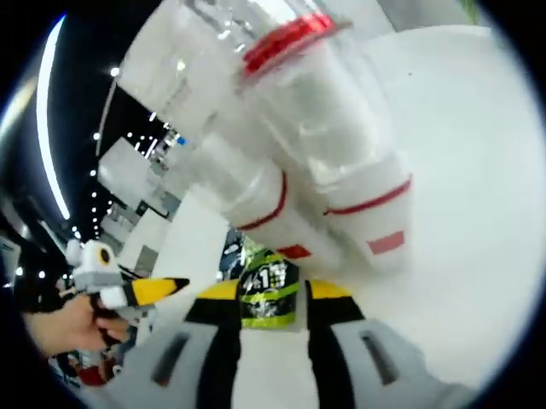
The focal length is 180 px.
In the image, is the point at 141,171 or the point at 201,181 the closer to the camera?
the point at 201,181

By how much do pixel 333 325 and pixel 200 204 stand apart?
0.398m

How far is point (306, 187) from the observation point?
7.8 centimetres

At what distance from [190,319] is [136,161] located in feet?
15.699

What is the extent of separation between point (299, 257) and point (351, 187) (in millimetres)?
61

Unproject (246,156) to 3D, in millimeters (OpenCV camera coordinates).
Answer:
(-11, -18, 66)

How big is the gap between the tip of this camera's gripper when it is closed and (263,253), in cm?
4.6

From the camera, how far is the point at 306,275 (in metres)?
0.130

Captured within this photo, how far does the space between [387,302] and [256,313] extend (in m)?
0.099

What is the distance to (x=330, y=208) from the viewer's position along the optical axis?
5.0 cm

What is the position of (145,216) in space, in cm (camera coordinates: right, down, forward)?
(-142.7, 14.8, 160.1)

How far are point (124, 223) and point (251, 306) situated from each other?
5.790 m

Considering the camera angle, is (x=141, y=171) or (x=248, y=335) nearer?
(x=248, y=335)

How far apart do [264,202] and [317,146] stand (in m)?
0.033

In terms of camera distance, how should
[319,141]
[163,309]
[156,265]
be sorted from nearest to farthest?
[319,141] → [163,309] → [156,265]

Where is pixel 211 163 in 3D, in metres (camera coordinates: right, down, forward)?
(-0.024, -0.015, 0.063)

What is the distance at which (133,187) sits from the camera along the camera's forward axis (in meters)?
3.116

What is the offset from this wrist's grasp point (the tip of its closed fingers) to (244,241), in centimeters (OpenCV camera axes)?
(-4.6, -1.0, 7.4)

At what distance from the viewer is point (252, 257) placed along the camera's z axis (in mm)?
175

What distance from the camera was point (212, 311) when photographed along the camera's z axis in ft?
0.242

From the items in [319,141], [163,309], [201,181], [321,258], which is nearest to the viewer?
[319,141]

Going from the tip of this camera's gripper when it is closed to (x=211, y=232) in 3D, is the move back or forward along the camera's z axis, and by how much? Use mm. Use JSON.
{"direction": "forward", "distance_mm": 151}

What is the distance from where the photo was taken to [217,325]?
0.207 ft

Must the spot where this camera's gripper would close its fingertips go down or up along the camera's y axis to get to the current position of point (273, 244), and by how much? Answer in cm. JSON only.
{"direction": "up", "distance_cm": 3.6}

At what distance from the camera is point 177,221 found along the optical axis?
47.0 centimetres

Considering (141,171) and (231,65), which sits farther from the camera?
(141,171)

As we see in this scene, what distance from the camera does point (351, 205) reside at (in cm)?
4.6
